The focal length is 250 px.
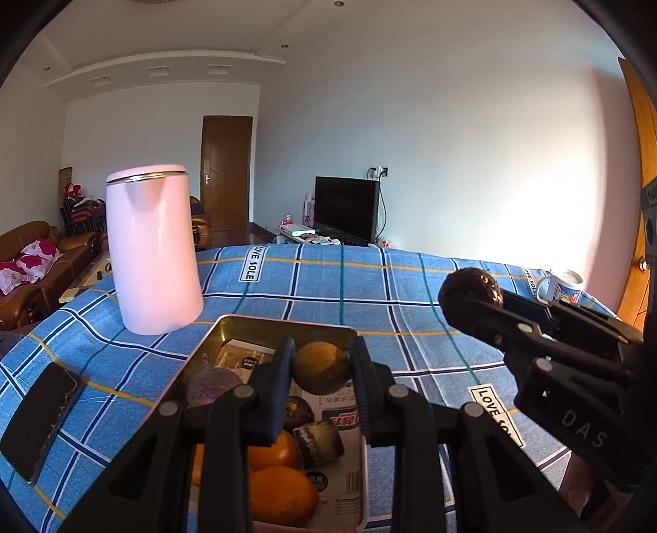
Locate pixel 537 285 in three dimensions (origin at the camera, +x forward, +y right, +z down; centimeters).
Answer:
(40.6, 48.1, 1.1)

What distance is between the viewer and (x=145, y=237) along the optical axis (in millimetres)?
242

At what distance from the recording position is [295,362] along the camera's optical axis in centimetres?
10.5

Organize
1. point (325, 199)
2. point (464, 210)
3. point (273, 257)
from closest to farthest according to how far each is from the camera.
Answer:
point (273, 257)
point (464, 210)
point (325, 199)

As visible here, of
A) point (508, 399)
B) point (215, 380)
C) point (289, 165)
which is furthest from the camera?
point (289, 165)

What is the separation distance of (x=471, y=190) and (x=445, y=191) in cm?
17.6

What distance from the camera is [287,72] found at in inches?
101.49

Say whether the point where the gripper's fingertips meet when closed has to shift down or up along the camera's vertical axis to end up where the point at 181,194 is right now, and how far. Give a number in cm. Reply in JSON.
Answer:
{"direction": "up", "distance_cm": 14.3}

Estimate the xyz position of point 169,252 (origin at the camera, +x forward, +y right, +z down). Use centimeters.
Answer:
(27.2, -19.0, -3.5)

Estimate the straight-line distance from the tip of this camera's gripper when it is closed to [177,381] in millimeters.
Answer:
129

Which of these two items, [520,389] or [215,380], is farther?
[215,380]

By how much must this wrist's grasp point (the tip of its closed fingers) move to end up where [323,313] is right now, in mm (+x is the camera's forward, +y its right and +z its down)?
(236, 3, 13)

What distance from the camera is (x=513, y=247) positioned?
3.354 ft

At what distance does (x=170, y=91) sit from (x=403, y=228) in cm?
418.1

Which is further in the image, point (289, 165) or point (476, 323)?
point (289, 165)

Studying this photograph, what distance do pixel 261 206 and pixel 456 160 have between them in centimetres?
333.7

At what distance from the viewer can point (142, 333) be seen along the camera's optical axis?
27.3cm

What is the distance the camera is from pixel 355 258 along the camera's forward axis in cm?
45.3

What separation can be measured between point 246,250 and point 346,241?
1.502 m

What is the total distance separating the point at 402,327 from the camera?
1.113 feet

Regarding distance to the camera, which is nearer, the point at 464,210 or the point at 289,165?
the point at 464,210

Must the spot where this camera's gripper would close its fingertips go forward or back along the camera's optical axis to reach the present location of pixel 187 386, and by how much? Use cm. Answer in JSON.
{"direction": "forward", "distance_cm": 4.8}

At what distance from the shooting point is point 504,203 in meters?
1.009

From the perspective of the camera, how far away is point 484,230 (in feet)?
3.764

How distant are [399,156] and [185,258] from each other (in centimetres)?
164.7

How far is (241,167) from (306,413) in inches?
180.29

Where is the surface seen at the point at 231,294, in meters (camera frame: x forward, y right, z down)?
(0.393, -0.148, 0.023)
